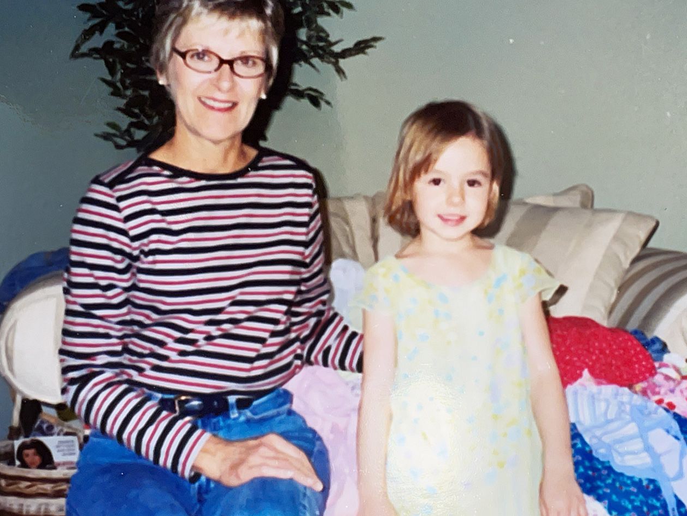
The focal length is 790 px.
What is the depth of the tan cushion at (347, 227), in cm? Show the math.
Opposite edges: (359, 195), (366, 268)
Real size ≈ 18.1 cm
Size in pixels = √((366 − 359)² + (268 − 195)²) = 73 px
Depth = focal length × real size / size in pixels = 790 × 18.1 / 73 = 195.9 cm
